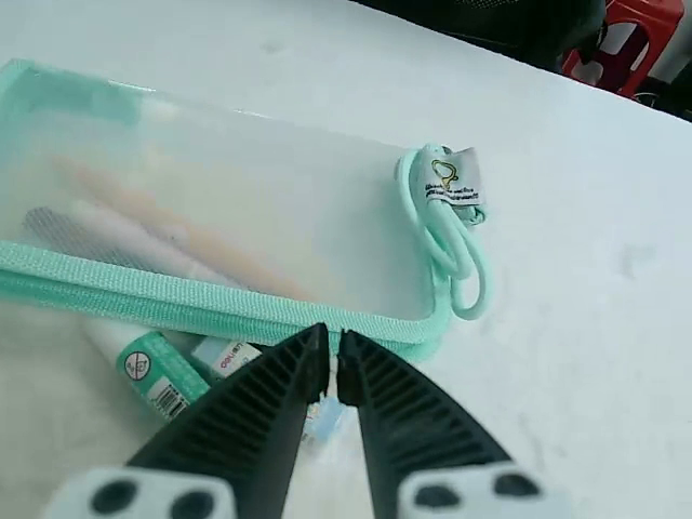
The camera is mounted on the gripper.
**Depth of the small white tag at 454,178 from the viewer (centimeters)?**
Its depth is about 22.2 centimeters.

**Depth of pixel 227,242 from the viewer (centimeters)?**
Its depth is about 22.6 centimeters.

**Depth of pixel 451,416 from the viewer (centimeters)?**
Its depth is about 9.7 centimeters.

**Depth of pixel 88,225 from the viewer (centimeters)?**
Its depth is about 21.1 centimeters.

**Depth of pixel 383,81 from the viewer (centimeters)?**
Its depth is about 33.2 centimeters.

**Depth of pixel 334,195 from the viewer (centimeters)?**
Its depth is about 26.1 centimeters.

